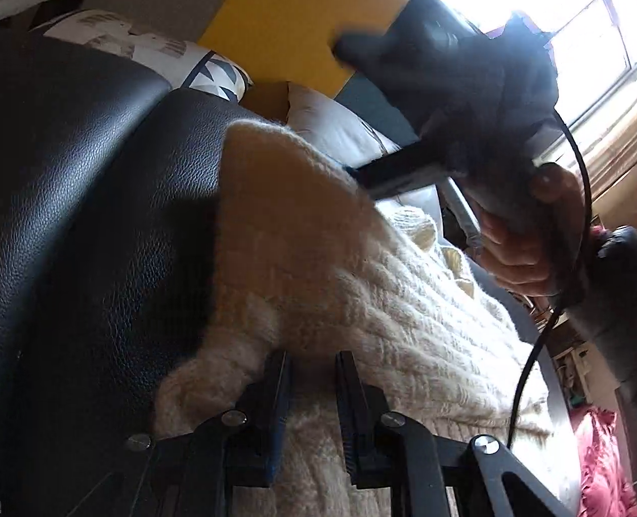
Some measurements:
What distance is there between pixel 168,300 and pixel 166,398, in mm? 48 mm
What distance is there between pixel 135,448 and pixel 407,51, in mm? 145 mm
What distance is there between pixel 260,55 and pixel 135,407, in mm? 772 mm
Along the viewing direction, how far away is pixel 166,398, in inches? 3.7 in
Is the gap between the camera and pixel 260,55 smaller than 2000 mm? yes
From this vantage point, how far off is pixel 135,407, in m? 0.092 m
